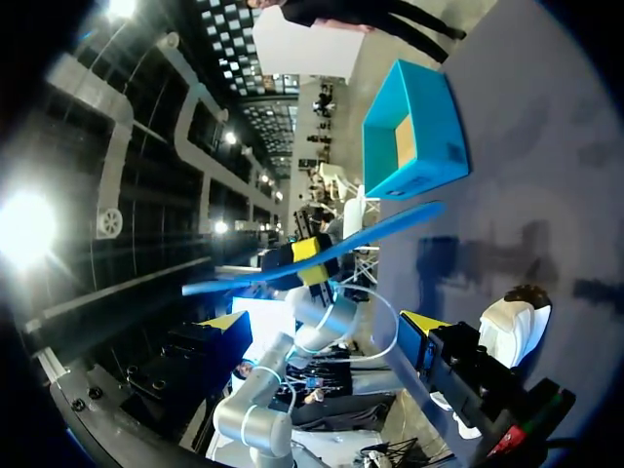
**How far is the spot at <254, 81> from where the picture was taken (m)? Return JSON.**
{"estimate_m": 5.00}

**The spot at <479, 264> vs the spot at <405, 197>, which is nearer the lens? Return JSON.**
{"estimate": "spot at <479, 264>"}

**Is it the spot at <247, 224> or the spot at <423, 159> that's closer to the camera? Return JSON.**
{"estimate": "spot at <423, 159>"}

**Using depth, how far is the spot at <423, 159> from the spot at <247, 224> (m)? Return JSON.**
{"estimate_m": 7.39}

